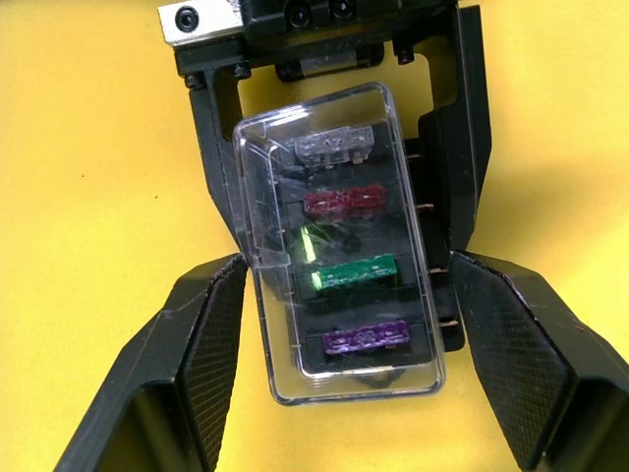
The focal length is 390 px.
- The surface at x=492, y=285 — depth? Measure in cm. Reply in plain English.
- It's 8.3cm away.
- Where along the depth axis is the surface at x=388, y=207, counting from the camera? Measure in cm. Reply in plain English.
- About 9.8cm.
- which one is more distant the surface at x=147, y=233 or the surface at x=481, y=294
Reply in plain English.
- The surface at x=147, y=233.
- I need the depth offset of the surface at x=366, y=203 relative to the surface at x=201, y=449, please. Measure in cm. Reply in plain English.
- Something like 3.1cm.
- Along the viewing direction, how far away is the surface at x=356, y=280? Measure in cm. Reply in plain English.
- Roughly 9.7cm from the viewpoint.
